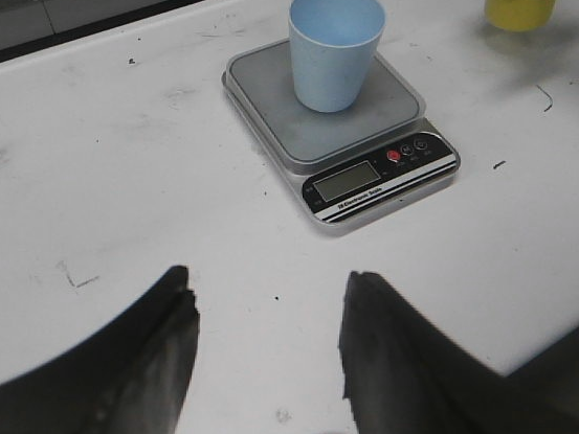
estimated depth of the point at (284,223) - 42.5 cm
estimated depth of the point at (262,158) - 46.2 cm
estimated depth of the point at (443,272) - 40.7 cm
estimated depth of the point at (327,126) - 43.6 cm
estimated depth of the point at (168,333) - 9.5 cm
estimated depth of the point at (64,241) - 40.7 cm
